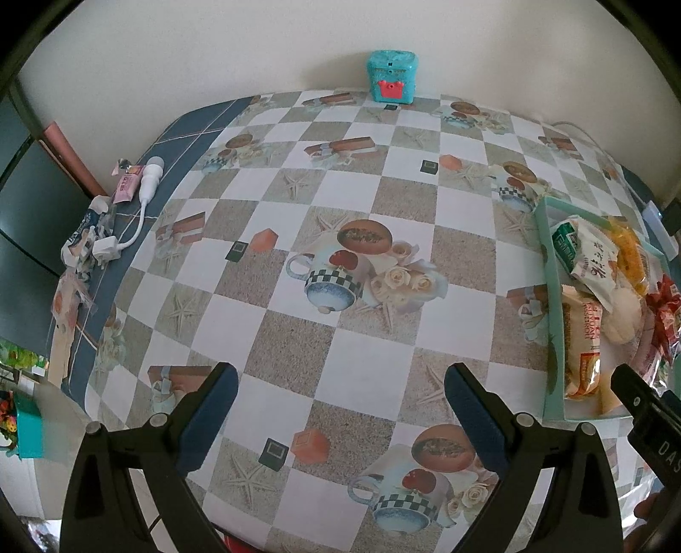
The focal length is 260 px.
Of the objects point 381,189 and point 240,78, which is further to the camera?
point 240,78

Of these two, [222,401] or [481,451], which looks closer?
[481,451]

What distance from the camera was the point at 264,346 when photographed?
215mm

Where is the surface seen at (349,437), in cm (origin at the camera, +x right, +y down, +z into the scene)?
(0.7, 11.0, 17.6)

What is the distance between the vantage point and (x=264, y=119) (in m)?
0.38

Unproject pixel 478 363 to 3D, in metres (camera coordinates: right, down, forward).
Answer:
(0.112, 0.058, 0.184)

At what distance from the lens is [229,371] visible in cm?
9.8

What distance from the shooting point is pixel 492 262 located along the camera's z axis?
217mm

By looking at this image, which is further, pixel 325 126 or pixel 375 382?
pixel 325 126

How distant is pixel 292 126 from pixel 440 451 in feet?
1.51

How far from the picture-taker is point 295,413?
0.619ft

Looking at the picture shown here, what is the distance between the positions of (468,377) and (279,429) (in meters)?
0.16

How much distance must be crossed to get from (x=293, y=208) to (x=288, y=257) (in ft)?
0.21

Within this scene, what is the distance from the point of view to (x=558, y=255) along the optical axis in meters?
0.20

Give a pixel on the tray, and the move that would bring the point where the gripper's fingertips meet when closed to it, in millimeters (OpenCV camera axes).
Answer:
(549, 264), offset (202, -62, 60)

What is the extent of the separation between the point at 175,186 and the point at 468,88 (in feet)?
1.77

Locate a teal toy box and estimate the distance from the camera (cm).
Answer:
[392,76], 30.0 cm

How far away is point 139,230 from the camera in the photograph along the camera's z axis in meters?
0.31

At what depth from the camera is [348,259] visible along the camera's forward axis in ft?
0.78
